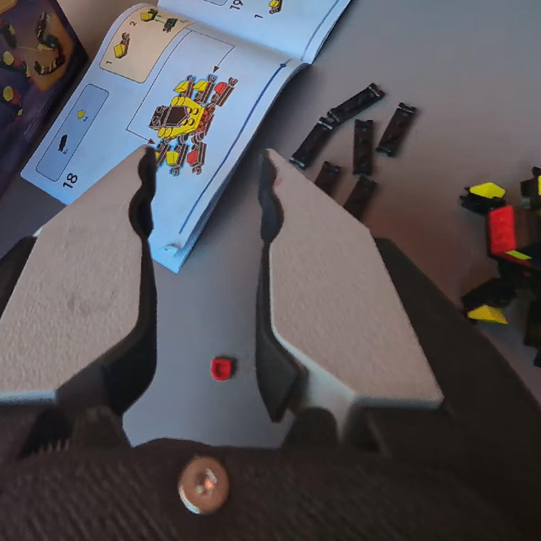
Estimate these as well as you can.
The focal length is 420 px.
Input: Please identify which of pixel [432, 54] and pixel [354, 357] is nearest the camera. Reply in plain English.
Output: Should be pixel [354, 357].
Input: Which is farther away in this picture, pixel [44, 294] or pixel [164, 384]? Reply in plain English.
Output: The more distant is pixel [164, 384].
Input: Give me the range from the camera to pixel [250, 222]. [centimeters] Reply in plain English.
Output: It's 19.3 centimeters away.
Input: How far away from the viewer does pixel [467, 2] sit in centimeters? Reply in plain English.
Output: That's 21.8 centimeters.
